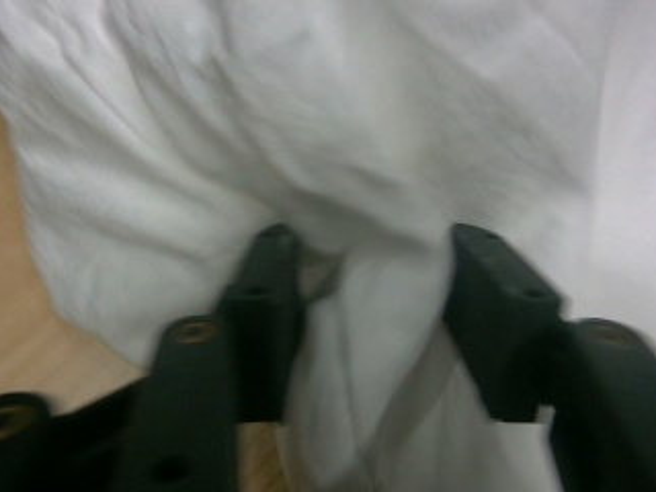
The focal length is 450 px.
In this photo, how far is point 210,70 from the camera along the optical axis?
0.436 feet

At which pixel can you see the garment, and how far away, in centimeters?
(310, 124), 12.6 centimeters

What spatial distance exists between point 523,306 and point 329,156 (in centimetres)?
6.9

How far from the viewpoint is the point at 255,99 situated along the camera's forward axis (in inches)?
5.05

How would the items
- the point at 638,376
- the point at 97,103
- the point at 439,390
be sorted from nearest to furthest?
the point at 638,376 → the point at 439,390 → the point at 97,103

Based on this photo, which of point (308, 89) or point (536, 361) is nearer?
point (536, 361)

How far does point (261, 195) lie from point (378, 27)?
72 millimetres

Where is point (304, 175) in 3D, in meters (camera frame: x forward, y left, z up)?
(0.122, 0.006, 0.019)

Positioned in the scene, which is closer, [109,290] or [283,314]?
[283,314]

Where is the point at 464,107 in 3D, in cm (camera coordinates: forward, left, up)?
(13.9, -4.3, 4.4)

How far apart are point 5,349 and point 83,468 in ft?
0.287

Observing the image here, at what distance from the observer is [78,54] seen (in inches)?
5.52

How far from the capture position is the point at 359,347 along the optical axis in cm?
9.6

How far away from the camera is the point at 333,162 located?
12.2cm

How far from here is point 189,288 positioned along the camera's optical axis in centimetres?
11.6

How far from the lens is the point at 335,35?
5.48 inches

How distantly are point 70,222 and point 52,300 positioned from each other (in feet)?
0.071

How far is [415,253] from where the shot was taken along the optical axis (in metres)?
0.104
